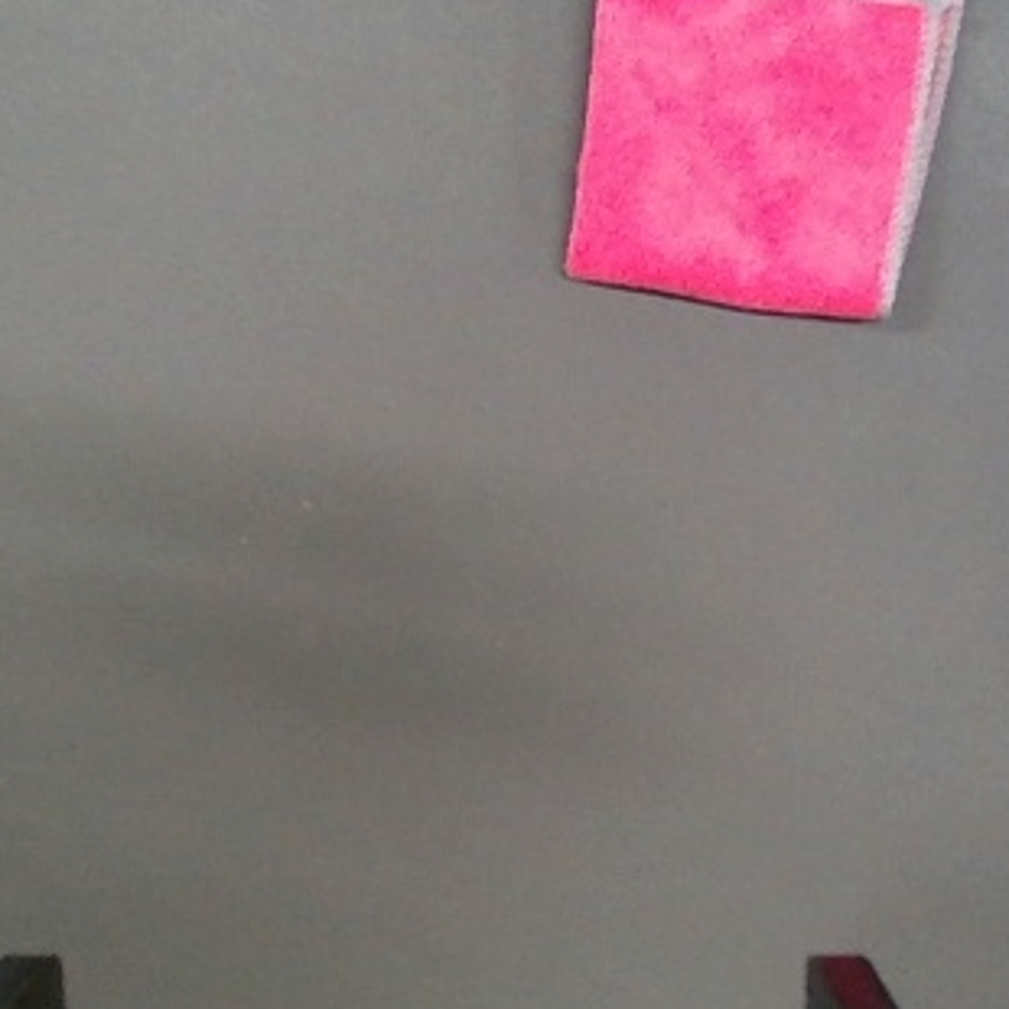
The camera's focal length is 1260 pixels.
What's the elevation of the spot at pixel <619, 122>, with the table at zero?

Its height is 1.6 centimetres.

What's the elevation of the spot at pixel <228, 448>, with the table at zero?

It's 0.0 centimetres up.

